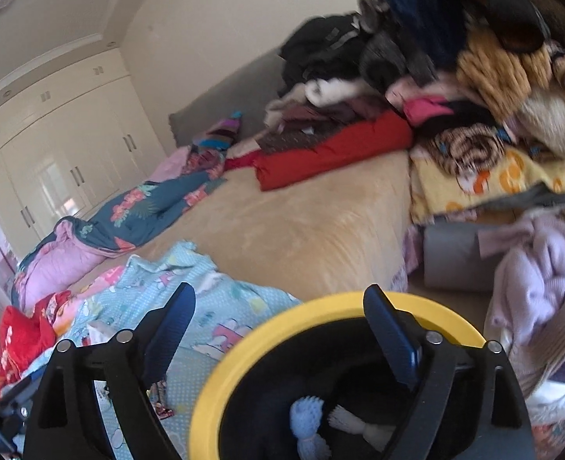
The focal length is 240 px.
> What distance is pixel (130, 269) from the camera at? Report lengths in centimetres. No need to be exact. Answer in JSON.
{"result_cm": 59}
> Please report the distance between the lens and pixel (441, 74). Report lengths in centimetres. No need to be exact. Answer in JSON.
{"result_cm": 39}
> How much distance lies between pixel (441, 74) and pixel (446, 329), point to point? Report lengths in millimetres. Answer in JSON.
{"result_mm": 569}
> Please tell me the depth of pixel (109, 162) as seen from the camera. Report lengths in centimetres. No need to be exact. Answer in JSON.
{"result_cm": 230}
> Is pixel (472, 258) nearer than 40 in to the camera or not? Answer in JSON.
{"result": true}
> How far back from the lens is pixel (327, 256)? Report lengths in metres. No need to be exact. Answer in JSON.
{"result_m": 0.40}
